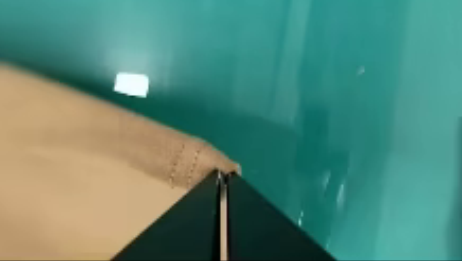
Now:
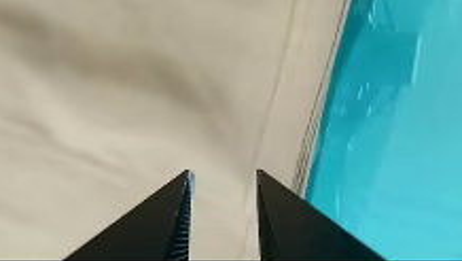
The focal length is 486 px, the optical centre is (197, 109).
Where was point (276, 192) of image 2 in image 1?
on the gripper
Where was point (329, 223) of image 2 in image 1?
on the gripper
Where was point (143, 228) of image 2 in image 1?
on the gripper
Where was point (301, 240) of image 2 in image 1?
on the gripper
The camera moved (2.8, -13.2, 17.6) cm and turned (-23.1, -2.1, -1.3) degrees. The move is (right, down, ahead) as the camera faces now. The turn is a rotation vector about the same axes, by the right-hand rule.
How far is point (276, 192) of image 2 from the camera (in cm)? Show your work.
Match in image 1: it moves with the camera, so can't triangulate
Depth ≈ 14.8 cm
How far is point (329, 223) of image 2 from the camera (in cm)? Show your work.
Match in image 1: it moves with the camera, so can't triangulate
Depth ≈ 12.5 cm
